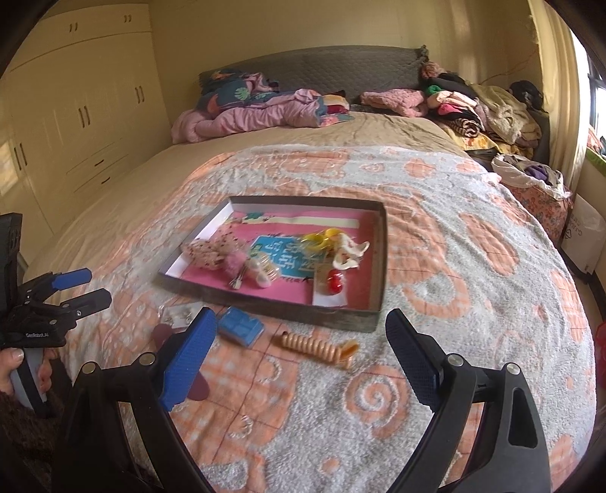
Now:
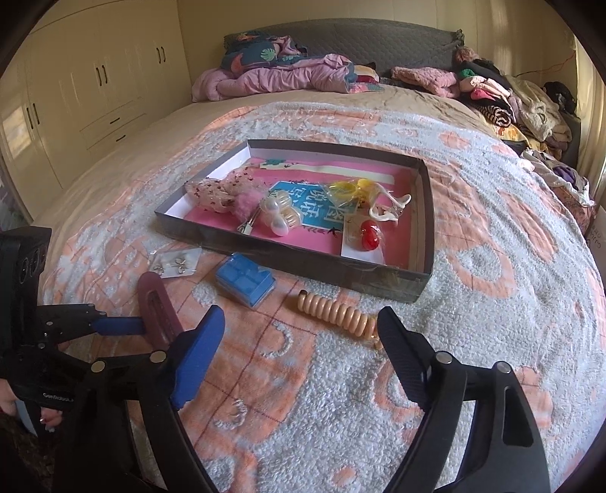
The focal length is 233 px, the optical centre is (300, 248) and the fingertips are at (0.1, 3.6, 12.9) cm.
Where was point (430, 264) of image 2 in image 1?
[381, 302]
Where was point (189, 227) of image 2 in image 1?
[188, 284]
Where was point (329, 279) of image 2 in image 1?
[305, 320]
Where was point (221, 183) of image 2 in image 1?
[210, 243]
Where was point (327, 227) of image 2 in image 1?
[302, 276]
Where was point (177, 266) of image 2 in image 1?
[184, 318]
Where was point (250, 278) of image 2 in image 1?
[244, 326]
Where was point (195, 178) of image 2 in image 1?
[188, 238]
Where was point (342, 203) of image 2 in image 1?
[313, 254]
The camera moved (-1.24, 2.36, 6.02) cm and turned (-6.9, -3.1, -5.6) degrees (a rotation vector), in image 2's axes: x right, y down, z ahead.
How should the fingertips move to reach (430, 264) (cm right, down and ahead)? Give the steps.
Match in image 1: (381, 302)
Lens distortion: too large to triangulate
Depth: about 16.0 cm
Right of the camera: about 10.0 cm
Down from the camera: about 1.2 cm
From the fingertips = (right, down, depth) - fingertips = (10.0, 1.2, 16.0) - (0.1, 3.6, 12.9) = (9.9, -2.4, 3.1) cm
If I closed now, would that point be between the fingertips? no
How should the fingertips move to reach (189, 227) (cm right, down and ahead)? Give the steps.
Match in image 1: (188, 284)
Lens distortion: too large to triangulate
Depth: about 22.6 cm
Right of the camera: about -11.8 cm
Down from the camera: about -2.3 cm
From the fingertips = (right, down, depth) - fingertips = (-11.8, -2.3, 22.6) - (0.1, 3.6, 12.9) = (-11.9, -5.9, 9.7) cm
If I closed now, would that point be between the fingertips? no
